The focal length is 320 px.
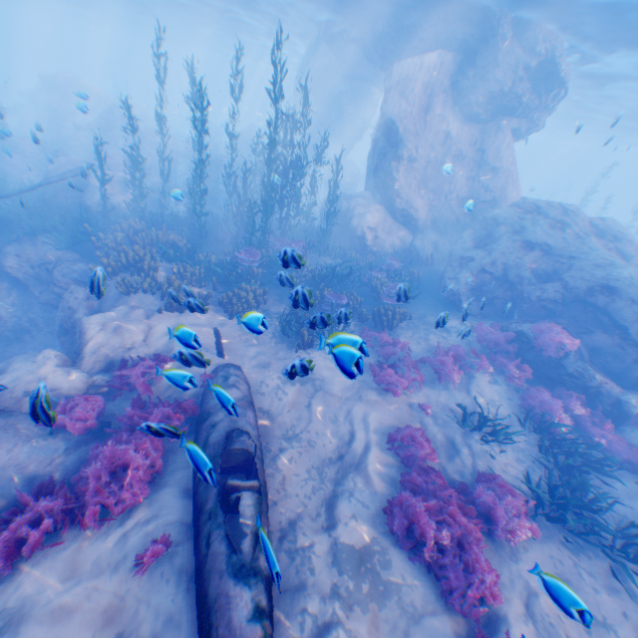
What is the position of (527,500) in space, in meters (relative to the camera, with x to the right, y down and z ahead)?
(4.56, 3.98, 6.97)

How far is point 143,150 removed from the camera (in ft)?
85.2

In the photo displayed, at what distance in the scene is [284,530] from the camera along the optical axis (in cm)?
565

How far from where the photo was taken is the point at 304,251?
14.3 m

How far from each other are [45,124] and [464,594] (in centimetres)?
4487

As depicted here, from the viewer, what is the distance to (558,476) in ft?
27.4

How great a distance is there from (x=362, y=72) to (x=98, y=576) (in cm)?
3091

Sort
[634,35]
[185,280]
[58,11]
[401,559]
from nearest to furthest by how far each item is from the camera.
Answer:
[401,559] → [185,280] → [634,35] → [58,11]

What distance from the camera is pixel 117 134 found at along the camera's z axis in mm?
25281

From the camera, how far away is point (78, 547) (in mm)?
4914

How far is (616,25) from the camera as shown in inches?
556

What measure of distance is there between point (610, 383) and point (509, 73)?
15486 mm

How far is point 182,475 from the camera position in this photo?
20.9ft

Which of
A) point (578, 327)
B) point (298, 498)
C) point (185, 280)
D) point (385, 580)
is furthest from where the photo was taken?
point (578, 327)

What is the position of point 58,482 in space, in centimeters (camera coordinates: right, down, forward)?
(-465, 292, 569)

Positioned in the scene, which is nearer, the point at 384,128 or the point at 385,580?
the point at 385,580

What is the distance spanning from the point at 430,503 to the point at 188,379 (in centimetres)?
516

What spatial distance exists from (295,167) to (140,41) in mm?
74882

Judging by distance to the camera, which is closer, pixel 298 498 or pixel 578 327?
pixel 298 498

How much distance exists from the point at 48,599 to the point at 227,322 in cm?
771

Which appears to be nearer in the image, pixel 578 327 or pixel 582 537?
pixel 582 537

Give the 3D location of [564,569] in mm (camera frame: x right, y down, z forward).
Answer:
(4869, 4967, 6320)

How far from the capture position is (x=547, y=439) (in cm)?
925
